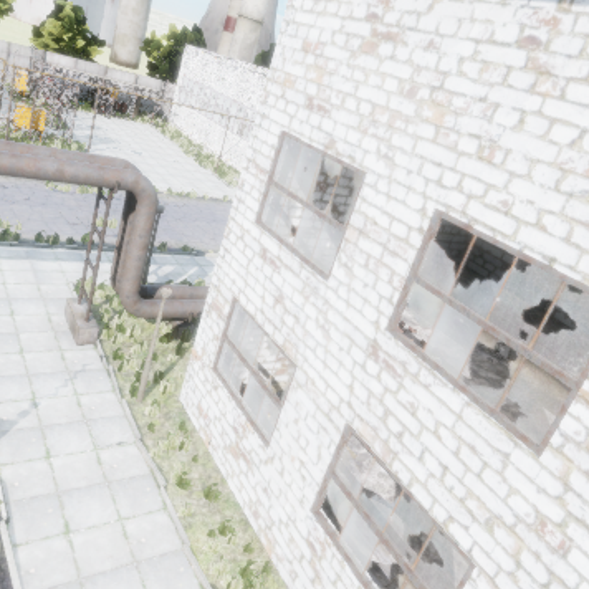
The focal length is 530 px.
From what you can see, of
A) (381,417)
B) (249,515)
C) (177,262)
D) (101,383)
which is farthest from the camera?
(177,262)

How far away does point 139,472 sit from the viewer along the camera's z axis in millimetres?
12103

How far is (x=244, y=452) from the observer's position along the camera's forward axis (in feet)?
39.6

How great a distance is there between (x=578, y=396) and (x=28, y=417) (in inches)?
452

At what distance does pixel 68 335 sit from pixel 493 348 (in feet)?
38.9

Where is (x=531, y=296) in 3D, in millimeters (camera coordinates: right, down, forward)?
(7105, 20, 16127)

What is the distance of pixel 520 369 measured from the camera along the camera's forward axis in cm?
1161

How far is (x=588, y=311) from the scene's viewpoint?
15134 mm

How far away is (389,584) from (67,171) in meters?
11.8

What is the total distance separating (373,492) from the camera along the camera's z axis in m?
13.3

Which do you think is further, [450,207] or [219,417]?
[219,417]

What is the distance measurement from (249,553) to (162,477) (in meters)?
2.52

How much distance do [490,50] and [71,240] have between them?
60.3ft

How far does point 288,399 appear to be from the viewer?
1073cm

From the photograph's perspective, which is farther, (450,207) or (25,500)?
(25,500)

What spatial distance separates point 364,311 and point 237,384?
6.60 m

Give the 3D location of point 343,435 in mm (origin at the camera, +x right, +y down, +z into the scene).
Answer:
(842, 2450, 9503)

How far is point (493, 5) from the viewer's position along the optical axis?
701 centimetres

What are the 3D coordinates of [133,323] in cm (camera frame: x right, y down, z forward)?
(-536, 91, 1749)

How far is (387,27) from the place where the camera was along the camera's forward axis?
336 inches

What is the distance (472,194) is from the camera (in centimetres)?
733

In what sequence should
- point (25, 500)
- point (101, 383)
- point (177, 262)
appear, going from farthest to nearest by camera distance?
1. point (177, 262)
2. point (101, 383)
3. point (25, 500)

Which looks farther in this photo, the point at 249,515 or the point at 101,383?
the point at 101,383
